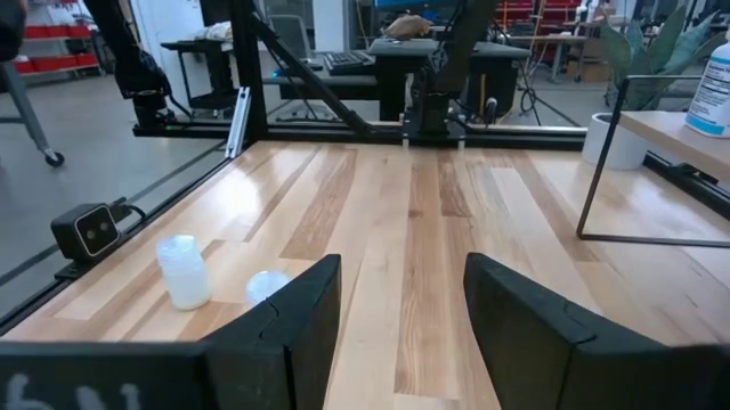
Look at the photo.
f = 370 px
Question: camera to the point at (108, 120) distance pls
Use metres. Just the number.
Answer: 3.364

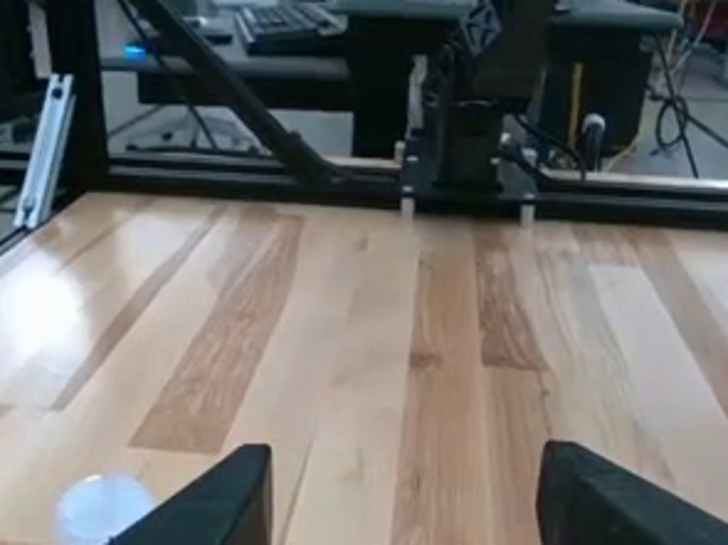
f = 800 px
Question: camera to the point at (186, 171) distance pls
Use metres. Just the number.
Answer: 0.831

